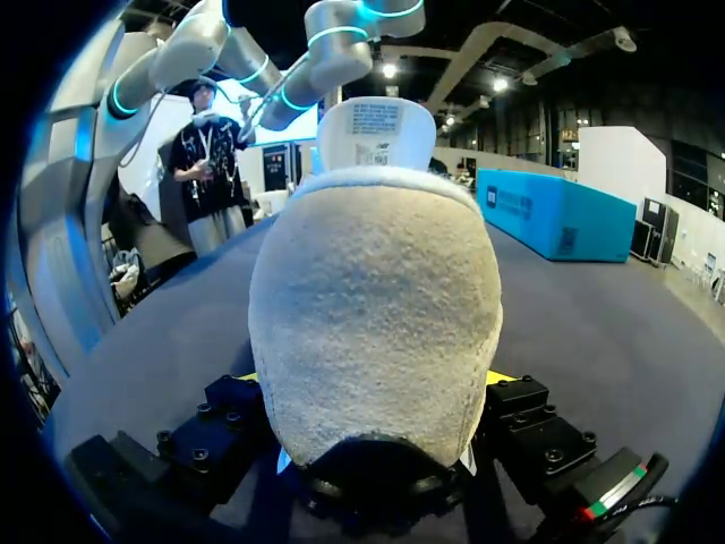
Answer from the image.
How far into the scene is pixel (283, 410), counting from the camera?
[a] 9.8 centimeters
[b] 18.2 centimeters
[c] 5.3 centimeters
[c] 5.3 centimeters
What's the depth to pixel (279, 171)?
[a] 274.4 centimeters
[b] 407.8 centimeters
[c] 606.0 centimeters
[b] 407.8 centimeters
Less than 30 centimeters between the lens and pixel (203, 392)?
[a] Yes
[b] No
[a] Yes
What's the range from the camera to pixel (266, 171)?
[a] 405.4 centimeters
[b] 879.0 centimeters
[a] 405.4 centimeters
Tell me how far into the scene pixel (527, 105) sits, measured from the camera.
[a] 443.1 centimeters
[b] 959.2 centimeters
[a] 443.1 centimeters
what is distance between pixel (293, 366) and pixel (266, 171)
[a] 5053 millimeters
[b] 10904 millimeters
[a] 5053 millimeters
